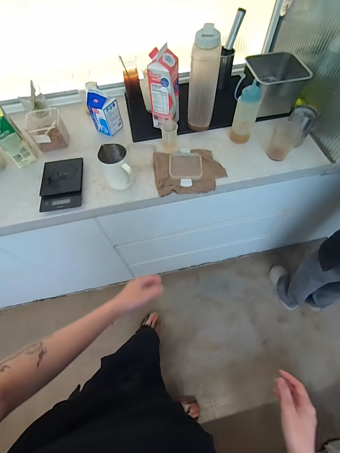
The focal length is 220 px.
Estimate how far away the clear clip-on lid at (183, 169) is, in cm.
70.1
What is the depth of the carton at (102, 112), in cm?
75.5
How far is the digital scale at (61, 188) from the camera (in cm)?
68.2
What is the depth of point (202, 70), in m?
0.624
